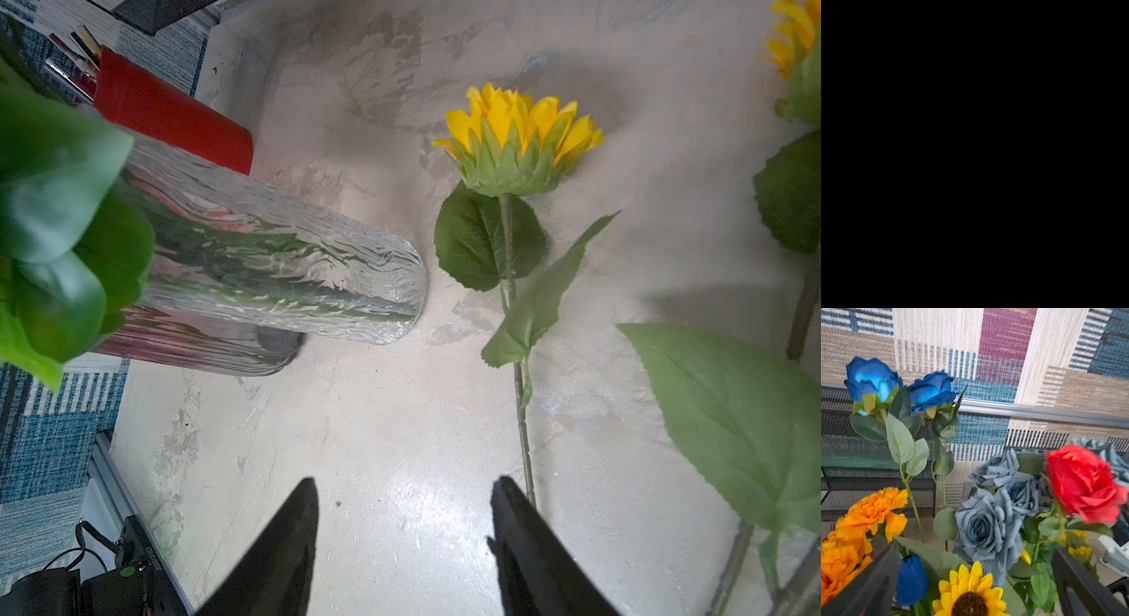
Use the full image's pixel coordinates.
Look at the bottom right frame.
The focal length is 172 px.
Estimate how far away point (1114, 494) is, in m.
0.155
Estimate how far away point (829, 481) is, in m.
0.516
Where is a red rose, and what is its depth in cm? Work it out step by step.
Position in the image: (1084, 483)
Endpoints: (1060, 504), (1110, 465)
Span in the image = sqrt((1110 - 1060)^2 + (504 - 465)^2) = 63 px
Real span: about 6.2 cm
Distance from the camera = focal length * real span / span in the image = 172 * 6.2 / 63 = 16.9 cm
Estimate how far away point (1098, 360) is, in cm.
52.1
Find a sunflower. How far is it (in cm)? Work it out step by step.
Position in the image: (969, 594)
Endpoints: (939, 588), (1001, 588)
Span in the image = 1001 - 939 = 62 px
Real span: about 6.1 cm
Distance from the camera = focal length * real span / span in the image = 172 * 6.1 / 62 = 16.9 cm
